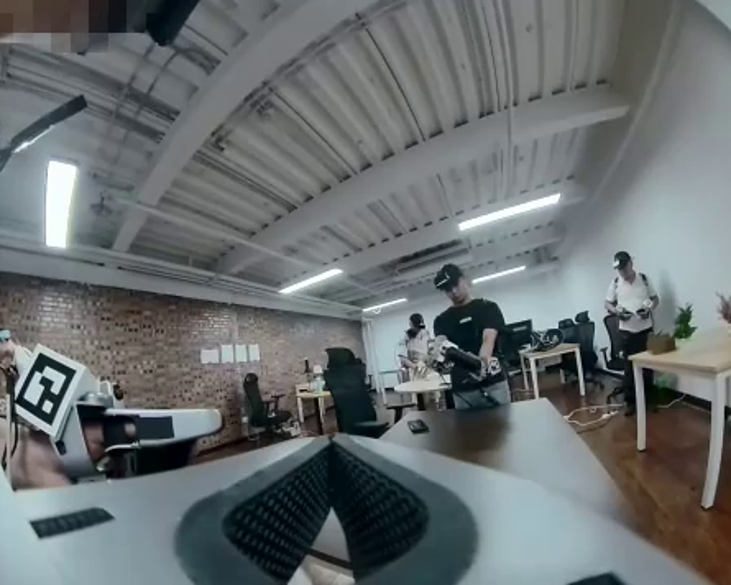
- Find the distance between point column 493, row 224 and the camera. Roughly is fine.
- about 163 in
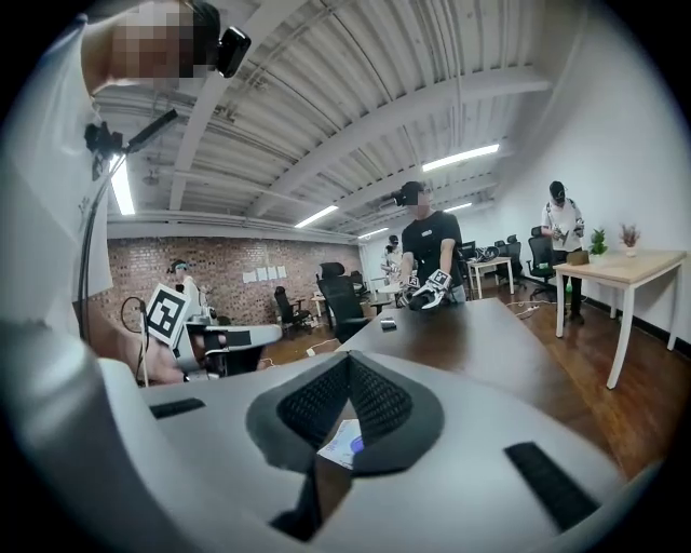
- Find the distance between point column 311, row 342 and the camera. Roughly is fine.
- about 113 in
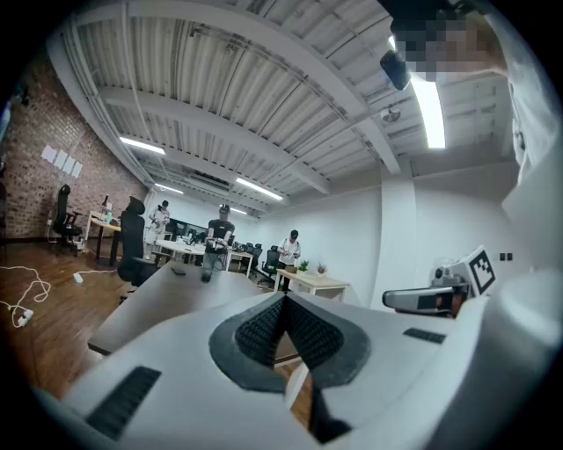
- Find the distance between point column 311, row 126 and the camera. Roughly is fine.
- about 70 in
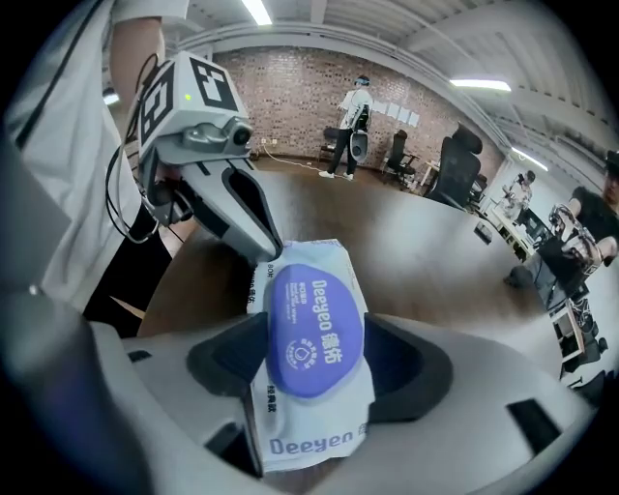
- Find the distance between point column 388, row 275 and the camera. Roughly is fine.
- about 8 in
